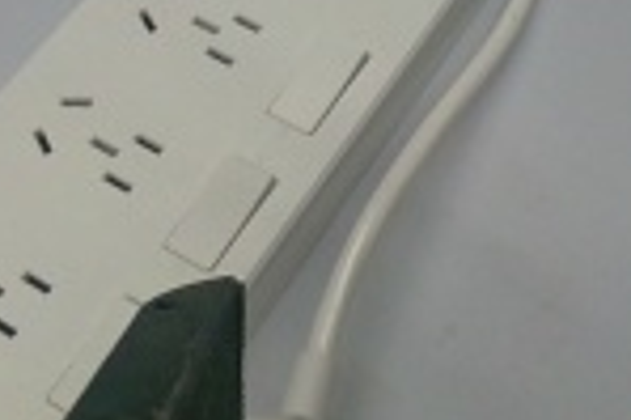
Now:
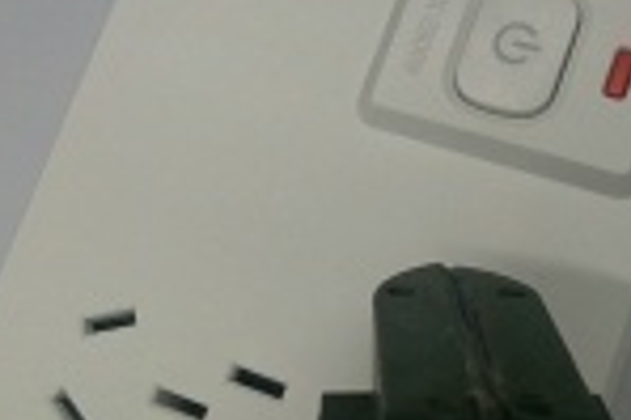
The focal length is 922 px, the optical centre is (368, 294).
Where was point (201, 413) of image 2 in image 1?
[215, 31]
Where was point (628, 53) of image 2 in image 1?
out of view
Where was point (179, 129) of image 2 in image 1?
out of view
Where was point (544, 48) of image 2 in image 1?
out of view
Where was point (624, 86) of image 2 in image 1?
out of view
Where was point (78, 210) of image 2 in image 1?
out of view
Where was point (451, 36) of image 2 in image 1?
out of view
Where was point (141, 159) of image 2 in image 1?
out of view
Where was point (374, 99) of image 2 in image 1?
out of view
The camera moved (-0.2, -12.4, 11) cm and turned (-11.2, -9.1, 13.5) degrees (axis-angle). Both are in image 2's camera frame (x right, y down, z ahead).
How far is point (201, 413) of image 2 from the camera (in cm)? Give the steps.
Match in image 1: (215, 31)
Lens distortion: small
With the camera's turn undone = (215, 31) rotated by (11.2, 9.1, -13.5) degrees = (274, -140)
Parallax in y = -140 − 413 = -553 px
Pixels from centre = -140 − 294 = -434 px
Depth = (focal length × move down − pixels from centre × move ahead) / parallax = (922 × (-12.4) − (-434) × 11) / (-553) = (-11432.8 − (-4774)) / (-553) = -6658.8 / (-553) = 12.0 cm
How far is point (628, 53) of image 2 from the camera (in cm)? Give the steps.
Match in image 1: out of view, so can't triangulate
Depth by eye ≈ 11.3 cm
